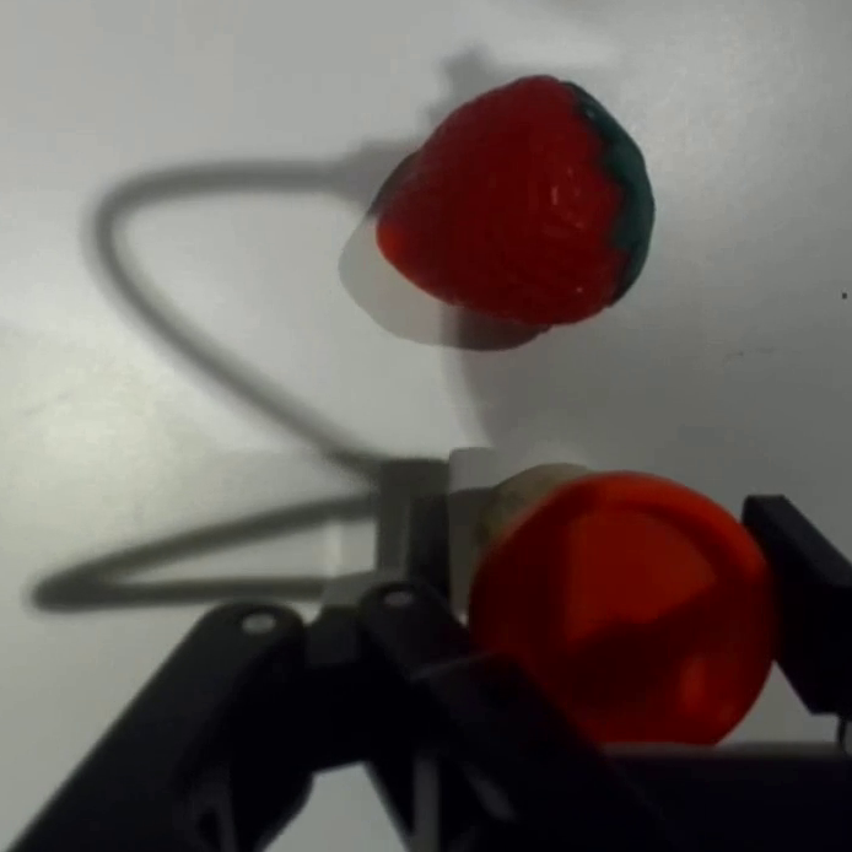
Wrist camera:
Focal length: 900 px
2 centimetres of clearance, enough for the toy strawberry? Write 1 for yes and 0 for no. 0
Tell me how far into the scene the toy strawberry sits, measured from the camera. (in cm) Approximately 14.8 centimetres.
